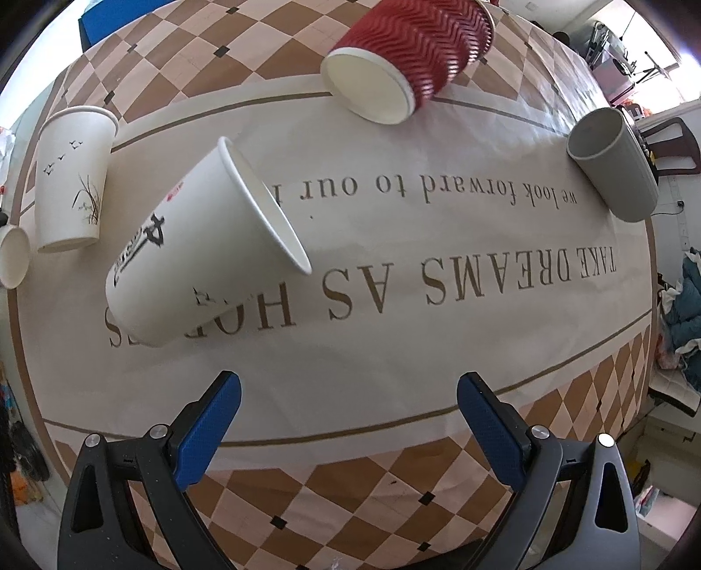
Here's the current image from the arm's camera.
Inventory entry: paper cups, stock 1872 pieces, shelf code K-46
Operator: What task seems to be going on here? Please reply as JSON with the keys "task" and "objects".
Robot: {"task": "probably picking up or arranging cups on a table", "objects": "cups"}
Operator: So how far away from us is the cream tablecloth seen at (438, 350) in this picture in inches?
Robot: About 6 inches.
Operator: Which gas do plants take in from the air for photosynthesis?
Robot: Carbon dioxide
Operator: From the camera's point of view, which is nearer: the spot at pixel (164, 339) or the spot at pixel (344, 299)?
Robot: It's the spot at pixel (164, 339).
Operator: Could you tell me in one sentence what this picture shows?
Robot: A black gripper with blue pads is held over a table with a cream and brown patterned cover, where several cups are scattered about.
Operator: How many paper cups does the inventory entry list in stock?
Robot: 1872 pieces
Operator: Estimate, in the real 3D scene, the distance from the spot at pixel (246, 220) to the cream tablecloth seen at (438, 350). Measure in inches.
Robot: I get 5 inches.
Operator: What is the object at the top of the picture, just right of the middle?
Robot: It is a red cup with a wavy ridged texture.
